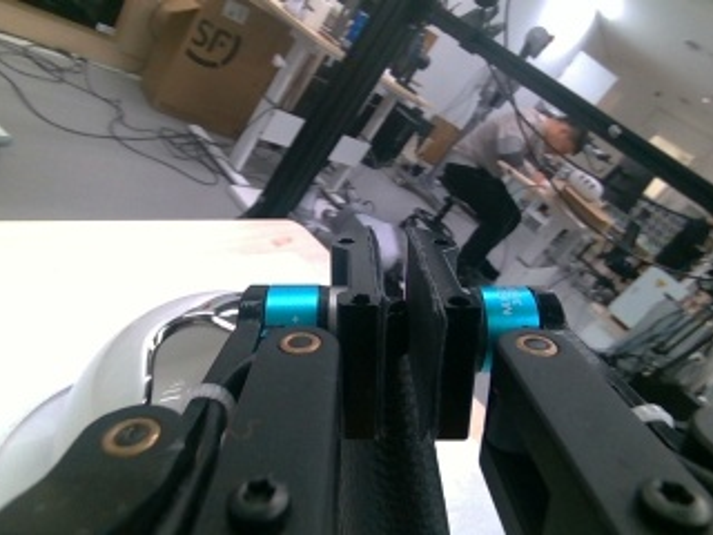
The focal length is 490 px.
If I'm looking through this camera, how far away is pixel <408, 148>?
3.63 meters
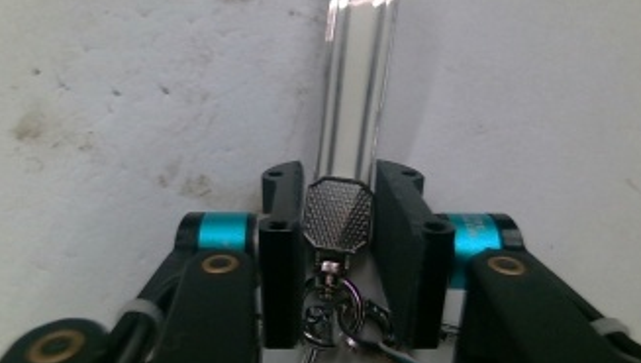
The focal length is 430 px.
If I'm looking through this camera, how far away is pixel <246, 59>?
0.13 meters
